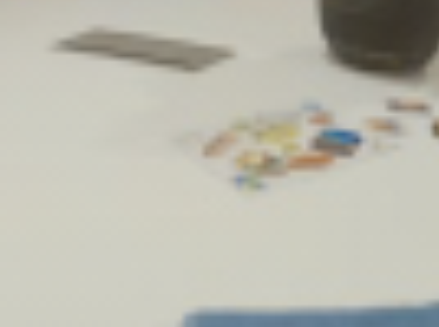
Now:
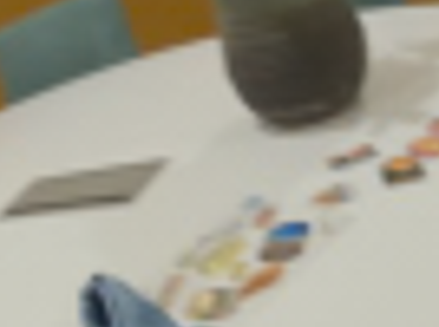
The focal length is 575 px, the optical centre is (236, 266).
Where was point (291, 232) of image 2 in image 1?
[343, 137]
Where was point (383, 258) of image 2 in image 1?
[421, 183]
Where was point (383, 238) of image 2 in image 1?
[424, 170]
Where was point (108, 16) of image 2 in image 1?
out of view
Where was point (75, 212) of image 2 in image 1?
[134, 64]
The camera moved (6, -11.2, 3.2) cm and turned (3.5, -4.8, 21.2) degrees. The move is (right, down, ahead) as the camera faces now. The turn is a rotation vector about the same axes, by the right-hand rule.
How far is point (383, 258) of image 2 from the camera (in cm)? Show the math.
In image 1: (421, 183)
Lens distortion: too large to triangulate
Estimated depth ≈ 50.6 cm
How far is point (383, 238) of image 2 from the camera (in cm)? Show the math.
In image 1: (424, 170)
Lens distortion: too large to triangulate
Estimated depth ≈ 52.7 cm
